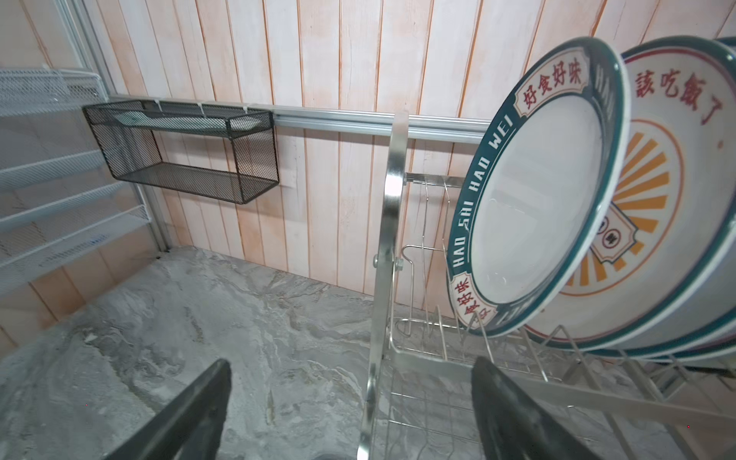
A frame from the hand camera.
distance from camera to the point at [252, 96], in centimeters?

~52 centimeters.

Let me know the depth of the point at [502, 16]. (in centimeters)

~35 centimeters.

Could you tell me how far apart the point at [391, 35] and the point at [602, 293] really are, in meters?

~0.41 meters.

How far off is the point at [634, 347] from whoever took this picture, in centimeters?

~14 centimeters.

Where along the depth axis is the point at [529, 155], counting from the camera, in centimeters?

~21 centimeters.

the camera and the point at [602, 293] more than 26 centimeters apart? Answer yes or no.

No.

